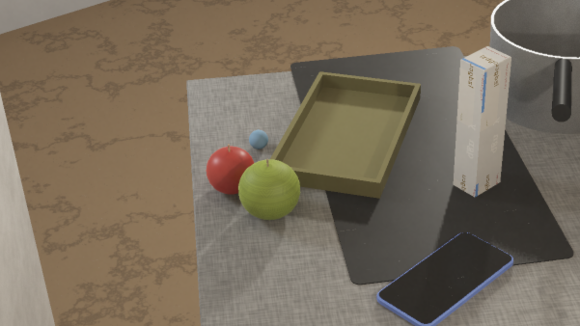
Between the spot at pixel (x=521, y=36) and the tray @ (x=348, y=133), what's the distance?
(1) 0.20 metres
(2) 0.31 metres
2
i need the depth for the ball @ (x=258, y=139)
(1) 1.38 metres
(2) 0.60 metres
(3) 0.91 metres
1
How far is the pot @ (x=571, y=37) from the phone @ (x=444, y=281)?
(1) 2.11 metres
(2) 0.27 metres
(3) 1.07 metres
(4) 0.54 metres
4
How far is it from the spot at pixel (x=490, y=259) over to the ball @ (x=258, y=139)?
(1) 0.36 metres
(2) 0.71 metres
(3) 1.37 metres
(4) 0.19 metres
1
